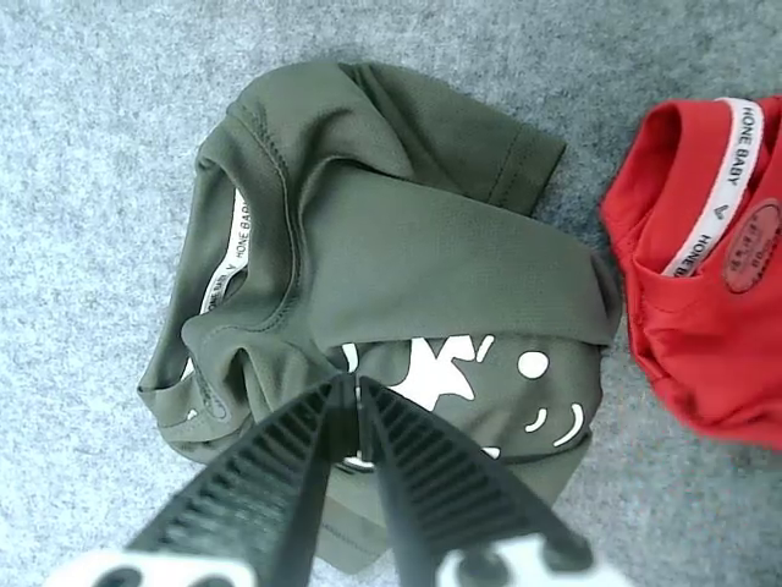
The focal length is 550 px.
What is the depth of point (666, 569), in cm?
24.0
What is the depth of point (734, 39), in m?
0.20
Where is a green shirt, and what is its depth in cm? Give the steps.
Pixel: (403, 234)
Edge pixels: (185, 238), (612, 338)
Size in the image = √((612 - 185)² + (338 - 238)²) = 439 px
Real size ≈ 15.8 cm
Depth = focal length × real size / size in the image = 550 × 15.8 / 439 = 19.8 cm
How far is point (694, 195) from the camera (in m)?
0.19
